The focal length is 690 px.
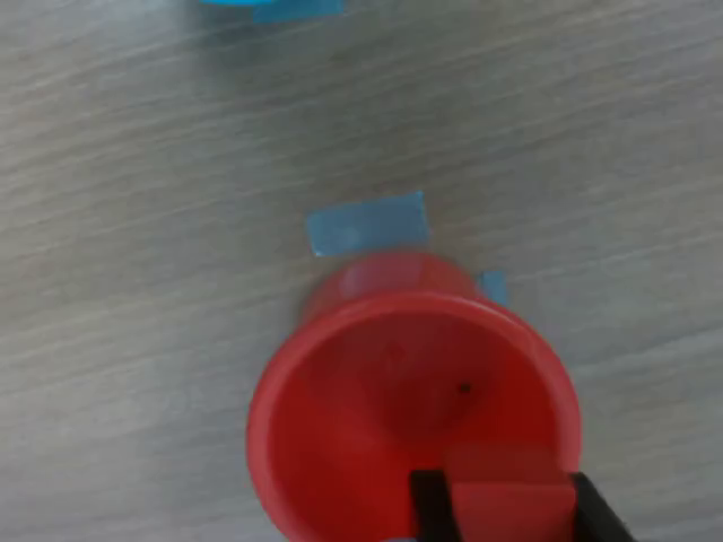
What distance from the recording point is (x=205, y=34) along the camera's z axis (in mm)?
235

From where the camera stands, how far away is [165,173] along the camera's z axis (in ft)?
0.81

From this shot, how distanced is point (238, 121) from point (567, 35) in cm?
11.6

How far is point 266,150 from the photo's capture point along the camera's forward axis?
0.25 meters

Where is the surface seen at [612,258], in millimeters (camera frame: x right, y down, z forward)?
(94, -6, 260)

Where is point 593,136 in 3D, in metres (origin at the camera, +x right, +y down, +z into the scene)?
(0.083, -0.049, 0.246)

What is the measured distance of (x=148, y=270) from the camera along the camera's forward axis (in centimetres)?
25.9

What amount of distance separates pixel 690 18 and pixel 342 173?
129 mm

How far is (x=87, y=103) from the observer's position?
24.1 cm

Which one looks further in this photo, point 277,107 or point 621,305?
point 621,305

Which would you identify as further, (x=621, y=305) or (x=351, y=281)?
(x=621, y=305)

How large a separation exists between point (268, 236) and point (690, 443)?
0.19 m

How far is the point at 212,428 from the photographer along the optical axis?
0.914 ft

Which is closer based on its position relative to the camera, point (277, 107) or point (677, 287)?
point (277, 107)

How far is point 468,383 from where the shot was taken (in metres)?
0.26

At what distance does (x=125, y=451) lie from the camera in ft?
0.92

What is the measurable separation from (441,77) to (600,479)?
0.575 ft

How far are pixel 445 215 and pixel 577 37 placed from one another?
2.93 inches

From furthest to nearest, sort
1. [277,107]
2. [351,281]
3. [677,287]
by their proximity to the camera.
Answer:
[677,287]
[277,107]
[351,281]

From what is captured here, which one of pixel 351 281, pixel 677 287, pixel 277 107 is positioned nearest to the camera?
pixel 351 281

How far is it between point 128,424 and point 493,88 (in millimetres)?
190

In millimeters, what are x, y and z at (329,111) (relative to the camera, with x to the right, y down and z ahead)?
(-11, -57, 243)

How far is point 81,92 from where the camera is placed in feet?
0.79
